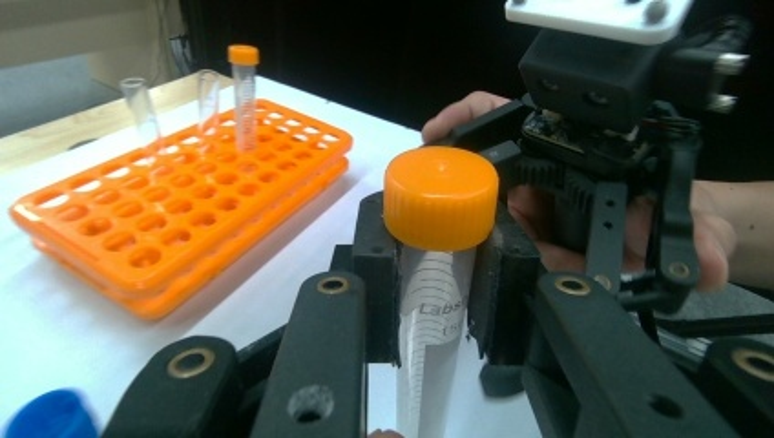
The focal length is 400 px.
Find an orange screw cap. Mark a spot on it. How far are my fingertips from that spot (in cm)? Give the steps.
Where the fingertips would meet: pixel (422, 226), depth ≈ 11.2 cm
Orange screw cap: pixel (442, 181), depth ≈ 8.4 cm
Forward = object depth - fingertip depth = 8.4 - 11.2 = -2.8 cm
Right of the fingertips ≈ 0.2 cm
Down from the fingertips ≈ -1.0 cm
Straight-line distance = √(forward² + right² + down²) = √((-2.8)² + 0.2² + (-1.0)²) = 3.0 cm
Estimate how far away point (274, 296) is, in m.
0.292
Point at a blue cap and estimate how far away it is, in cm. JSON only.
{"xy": [55, 417], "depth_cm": 20.8}
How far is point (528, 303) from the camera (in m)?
0.079
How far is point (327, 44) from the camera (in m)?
1.194
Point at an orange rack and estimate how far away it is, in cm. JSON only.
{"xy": [146, 223], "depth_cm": 26.5}
